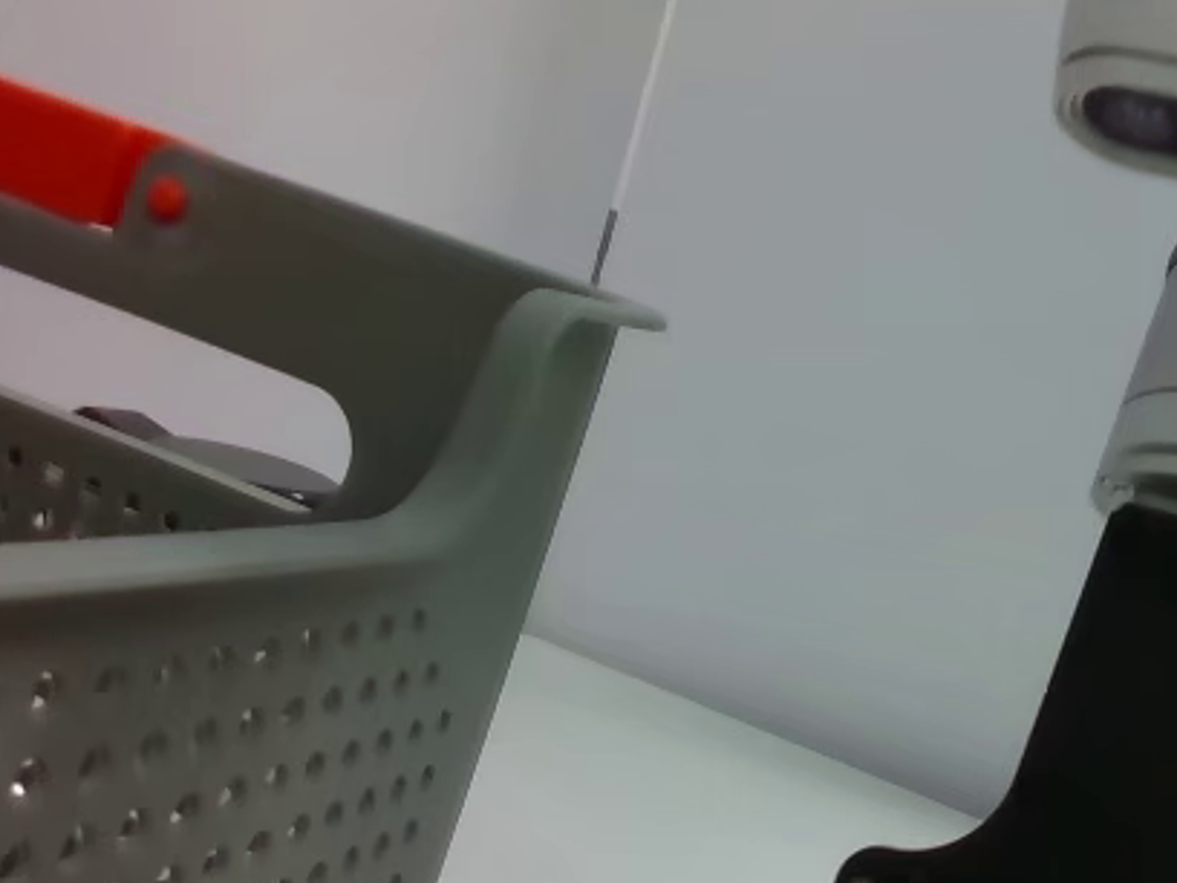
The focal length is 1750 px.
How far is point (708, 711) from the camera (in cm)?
83.5
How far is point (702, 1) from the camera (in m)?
0.800
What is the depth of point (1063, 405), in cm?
79.9
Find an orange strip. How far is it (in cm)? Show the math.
Pixel: (12, 139)
Endpoints: (20, 198), (56, 97)
Size in pixels = √((56 − 20)² + (198 − 97)²) = 107 px
Real size ≈ 2.2 cm
Depth = focal length × real size / size in pixels = 1750 × 2.2 / 107 = 36.0 cm
